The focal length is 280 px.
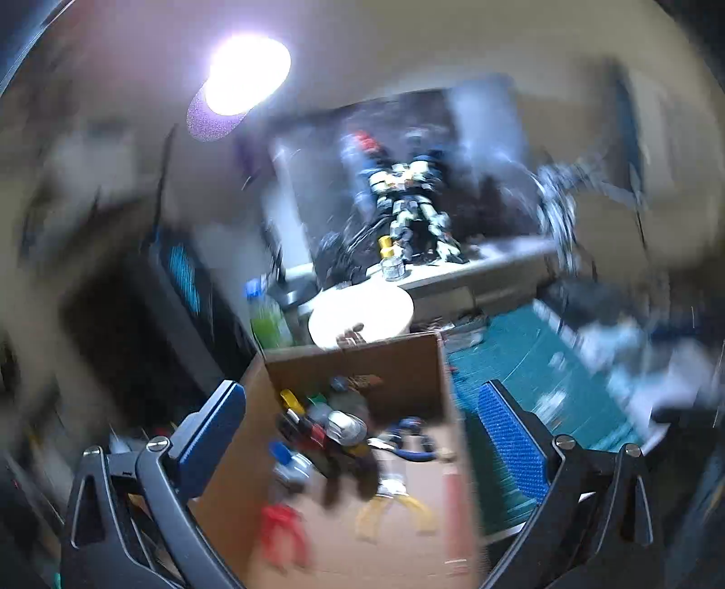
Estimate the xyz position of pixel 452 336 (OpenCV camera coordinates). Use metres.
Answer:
(0.191, 0.069, 0.568)

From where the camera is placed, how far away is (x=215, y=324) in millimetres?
560

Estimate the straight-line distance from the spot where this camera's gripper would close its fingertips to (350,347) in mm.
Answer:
257

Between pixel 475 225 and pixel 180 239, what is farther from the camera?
pixel 475 225

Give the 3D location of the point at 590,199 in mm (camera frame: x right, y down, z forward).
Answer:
(702, -321, 600)

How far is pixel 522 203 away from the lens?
0.534 metres

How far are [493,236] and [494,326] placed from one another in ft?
0.738

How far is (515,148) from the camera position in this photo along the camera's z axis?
478 mm

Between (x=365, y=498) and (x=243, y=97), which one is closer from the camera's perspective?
(x=365, y=498)

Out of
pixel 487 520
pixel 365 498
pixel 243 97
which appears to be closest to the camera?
pixel 487 520

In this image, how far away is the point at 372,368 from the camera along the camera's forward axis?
1.295ft

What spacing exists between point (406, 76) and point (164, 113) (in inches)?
23.59

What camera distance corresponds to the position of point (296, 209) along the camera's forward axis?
1.712ft

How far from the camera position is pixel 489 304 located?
0.630 metres

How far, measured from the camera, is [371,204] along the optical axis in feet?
1.956

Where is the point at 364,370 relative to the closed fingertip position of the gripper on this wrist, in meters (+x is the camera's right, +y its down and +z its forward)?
(0.005, 0.061, 0.267)

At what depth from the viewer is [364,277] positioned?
23.27 inches

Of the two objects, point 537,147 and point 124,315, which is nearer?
point 124,315

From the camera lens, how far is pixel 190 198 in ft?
1.832

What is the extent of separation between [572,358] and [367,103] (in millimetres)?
693

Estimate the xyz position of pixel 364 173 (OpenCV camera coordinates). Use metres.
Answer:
(0.007, -0.276, 0.548)

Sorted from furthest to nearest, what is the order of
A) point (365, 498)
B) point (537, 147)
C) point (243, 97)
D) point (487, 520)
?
point (537, 147), point (243, 97), point (365, 498), point (487, 520)

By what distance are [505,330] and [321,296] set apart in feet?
1.321

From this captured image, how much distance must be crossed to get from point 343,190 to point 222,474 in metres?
0.574

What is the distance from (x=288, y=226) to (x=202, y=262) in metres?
0.239

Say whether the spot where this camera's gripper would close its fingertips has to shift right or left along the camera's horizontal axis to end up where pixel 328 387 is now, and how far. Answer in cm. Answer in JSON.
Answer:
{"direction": "left", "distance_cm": 5.1}

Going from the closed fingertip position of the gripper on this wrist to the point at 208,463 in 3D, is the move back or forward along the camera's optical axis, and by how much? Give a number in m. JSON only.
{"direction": "back", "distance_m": 0.060}
